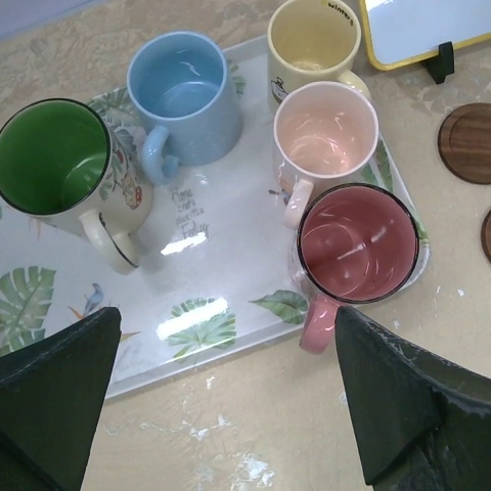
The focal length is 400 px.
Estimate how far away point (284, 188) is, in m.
0.393
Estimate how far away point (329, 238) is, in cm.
39.2
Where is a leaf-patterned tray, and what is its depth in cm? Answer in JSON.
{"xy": [210, 294], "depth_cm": 40.0}
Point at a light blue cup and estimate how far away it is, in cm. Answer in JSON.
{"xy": [180, 87], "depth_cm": 43.0}
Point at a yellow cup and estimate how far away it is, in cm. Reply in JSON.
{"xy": [315, 35], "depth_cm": 38.4}
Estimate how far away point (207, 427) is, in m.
0.384
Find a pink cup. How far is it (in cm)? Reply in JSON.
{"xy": [353, 256], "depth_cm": 39.2}
